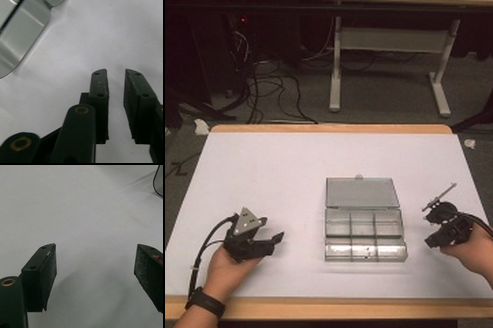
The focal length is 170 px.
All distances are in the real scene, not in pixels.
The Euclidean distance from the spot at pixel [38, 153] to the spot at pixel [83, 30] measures 93 mm.
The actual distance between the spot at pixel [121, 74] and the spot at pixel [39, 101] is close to 67 mm.
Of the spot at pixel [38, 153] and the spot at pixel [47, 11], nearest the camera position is the spot at pixel [38, 153].
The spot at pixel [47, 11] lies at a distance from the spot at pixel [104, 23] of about 43 mm.
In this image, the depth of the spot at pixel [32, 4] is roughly 129 mm.
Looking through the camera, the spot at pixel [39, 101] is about 138 mm away.
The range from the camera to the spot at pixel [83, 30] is 126 mm.
